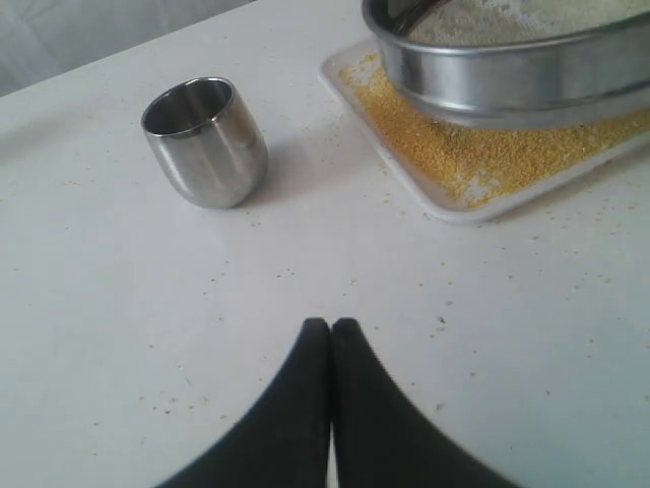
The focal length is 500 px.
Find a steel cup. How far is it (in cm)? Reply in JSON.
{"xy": [205, 140], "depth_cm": 32.0}
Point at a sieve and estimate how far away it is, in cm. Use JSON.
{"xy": [513, 71], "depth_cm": 23.9}
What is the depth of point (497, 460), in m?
0.213
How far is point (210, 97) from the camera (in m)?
0.367
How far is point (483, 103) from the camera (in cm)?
26.1
